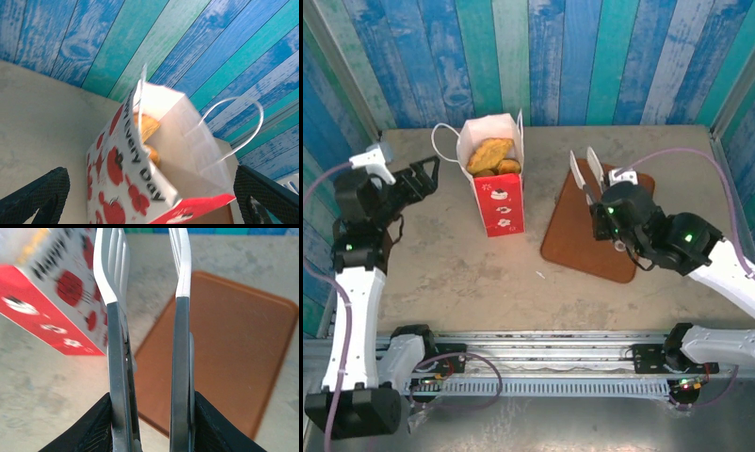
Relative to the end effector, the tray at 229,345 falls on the right.
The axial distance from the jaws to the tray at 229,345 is 27.1 centimeters.
